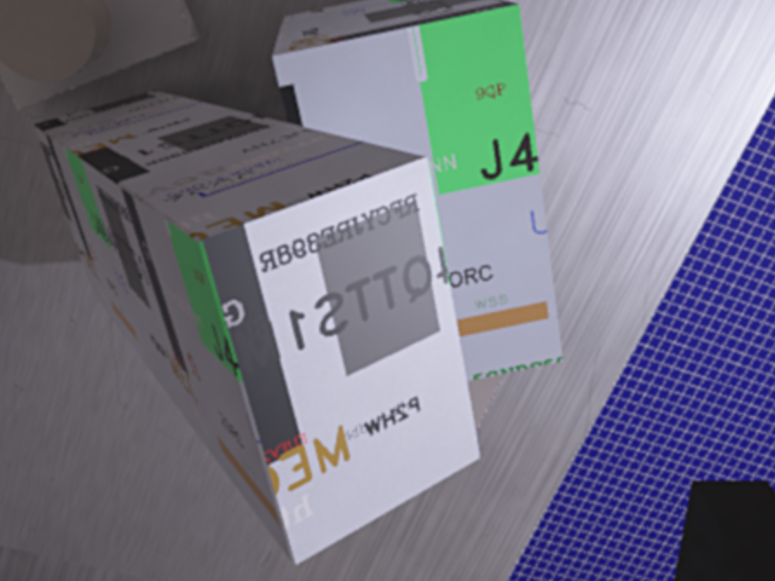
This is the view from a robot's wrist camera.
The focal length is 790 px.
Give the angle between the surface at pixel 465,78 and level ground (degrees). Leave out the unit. 0
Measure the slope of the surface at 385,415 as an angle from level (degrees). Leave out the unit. 27
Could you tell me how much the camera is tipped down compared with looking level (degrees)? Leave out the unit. 65
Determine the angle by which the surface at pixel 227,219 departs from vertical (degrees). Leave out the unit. 0
